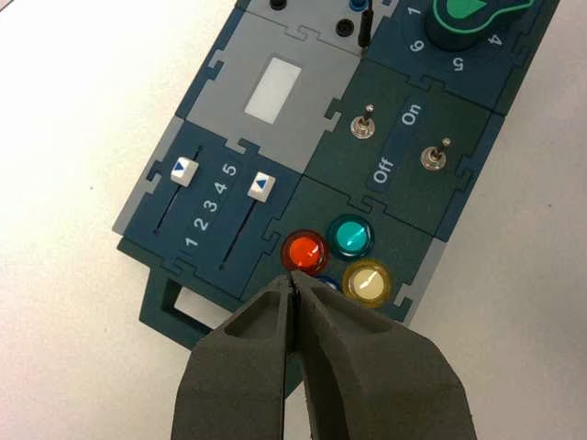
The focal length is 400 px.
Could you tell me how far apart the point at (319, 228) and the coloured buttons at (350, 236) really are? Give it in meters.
0.023 meters
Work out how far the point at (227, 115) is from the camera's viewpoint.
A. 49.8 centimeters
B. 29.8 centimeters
B. 29.8 centimeters
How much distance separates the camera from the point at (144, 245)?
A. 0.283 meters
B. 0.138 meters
A. 0.283 meters
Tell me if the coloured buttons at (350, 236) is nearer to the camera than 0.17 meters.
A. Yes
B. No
B. No
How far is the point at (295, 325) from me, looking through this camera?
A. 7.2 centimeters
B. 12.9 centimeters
B. 12.9 centimeters
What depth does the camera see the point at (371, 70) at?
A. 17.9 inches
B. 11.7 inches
B. 11.7 inches
